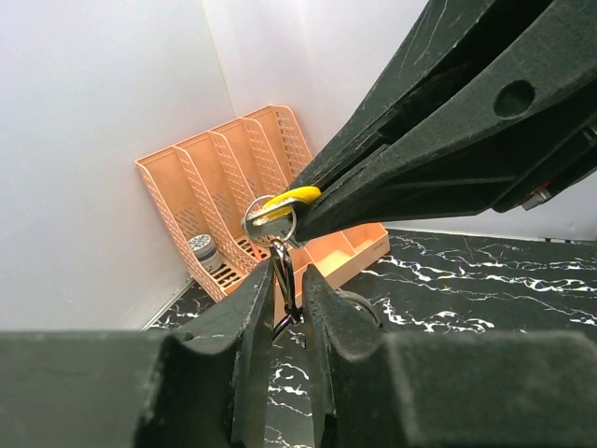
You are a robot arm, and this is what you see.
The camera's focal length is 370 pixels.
What is the current distance between the fingertips and the yellow key at (294, 195), in m? Return JSON. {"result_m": 0.038}
